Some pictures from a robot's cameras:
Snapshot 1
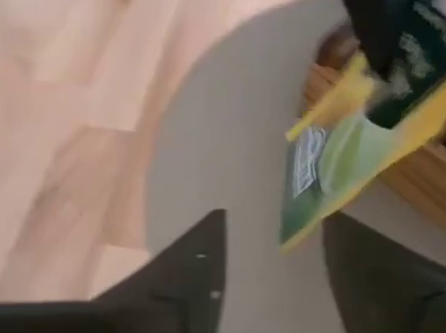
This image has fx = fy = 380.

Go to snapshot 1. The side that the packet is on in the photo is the right.
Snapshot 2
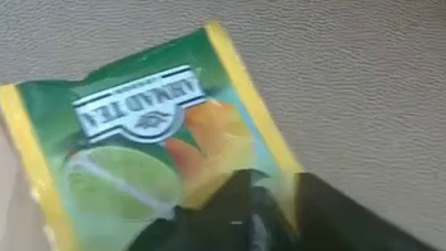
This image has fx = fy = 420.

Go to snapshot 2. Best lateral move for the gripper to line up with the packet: left.
